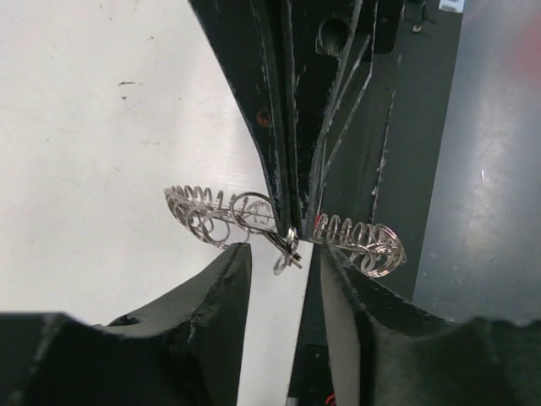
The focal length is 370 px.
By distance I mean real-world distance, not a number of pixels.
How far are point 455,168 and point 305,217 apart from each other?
0.35 m

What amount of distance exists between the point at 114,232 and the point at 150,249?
0.136 feet

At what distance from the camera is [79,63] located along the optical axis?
38.8 cm

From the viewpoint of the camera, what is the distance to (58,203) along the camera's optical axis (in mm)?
390

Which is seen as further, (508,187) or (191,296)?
(508,187)

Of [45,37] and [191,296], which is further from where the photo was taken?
[45,37]

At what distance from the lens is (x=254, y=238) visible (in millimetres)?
402

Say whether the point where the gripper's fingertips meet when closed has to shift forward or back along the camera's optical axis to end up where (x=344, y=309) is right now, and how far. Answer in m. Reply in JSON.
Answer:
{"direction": "back", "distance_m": 0.059}

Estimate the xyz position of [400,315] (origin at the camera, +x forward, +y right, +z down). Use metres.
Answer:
(0.075, 0.027, 0.024)

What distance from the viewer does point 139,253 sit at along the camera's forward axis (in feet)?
1.30

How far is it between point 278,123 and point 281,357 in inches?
14.20

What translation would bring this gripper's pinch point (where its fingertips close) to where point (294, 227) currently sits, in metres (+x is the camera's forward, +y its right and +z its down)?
(-0.012, 0.003, -0.011)

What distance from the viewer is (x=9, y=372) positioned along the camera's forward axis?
32 millimetres

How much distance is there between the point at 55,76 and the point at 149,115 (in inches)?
4.00

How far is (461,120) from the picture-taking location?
41.6 cm

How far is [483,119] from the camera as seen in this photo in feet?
1.37

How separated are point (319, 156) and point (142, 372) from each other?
8.1cm

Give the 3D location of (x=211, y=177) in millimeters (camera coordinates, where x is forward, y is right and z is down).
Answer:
(398, -62, -27)

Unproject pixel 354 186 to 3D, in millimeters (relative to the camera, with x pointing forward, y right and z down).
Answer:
(408, 95, -18)

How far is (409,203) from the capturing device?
0.41 metres

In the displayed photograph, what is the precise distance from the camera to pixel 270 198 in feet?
0.42

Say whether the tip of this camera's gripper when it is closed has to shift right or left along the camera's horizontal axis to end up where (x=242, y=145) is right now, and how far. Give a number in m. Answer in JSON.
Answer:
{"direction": "left", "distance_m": 0.036}

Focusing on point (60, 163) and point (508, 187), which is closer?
point (60, 163)

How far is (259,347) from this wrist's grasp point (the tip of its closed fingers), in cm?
29.4

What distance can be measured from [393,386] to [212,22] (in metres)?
0.09

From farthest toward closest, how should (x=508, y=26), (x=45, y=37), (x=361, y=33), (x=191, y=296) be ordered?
(x=508, y=26) > (x=45, y=37) > (x=361, y=33) > (x=191, y=296)

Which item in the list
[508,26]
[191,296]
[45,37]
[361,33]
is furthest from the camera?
[508,26]
